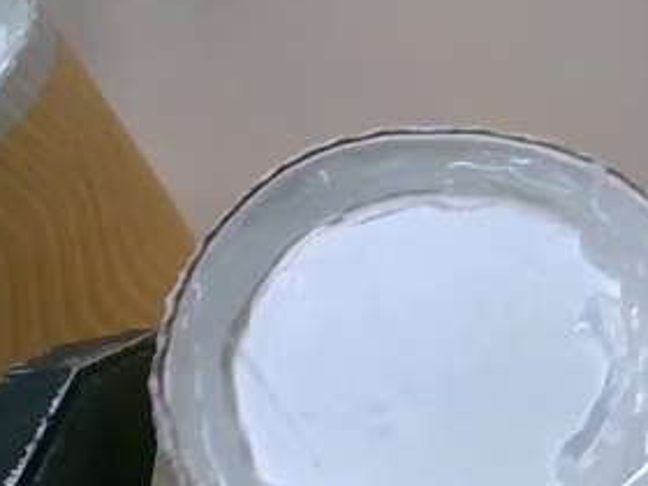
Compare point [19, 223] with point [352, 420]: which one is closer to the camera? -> point [352, 420]
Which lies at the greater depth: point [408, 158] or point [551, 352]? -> point [408, 158]
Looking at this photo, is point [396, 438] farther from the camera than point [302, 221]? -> No.
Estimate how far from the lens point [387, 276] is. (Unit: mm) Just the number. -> 93
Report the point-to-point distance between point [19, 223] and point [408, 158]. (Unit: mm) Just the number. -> 60
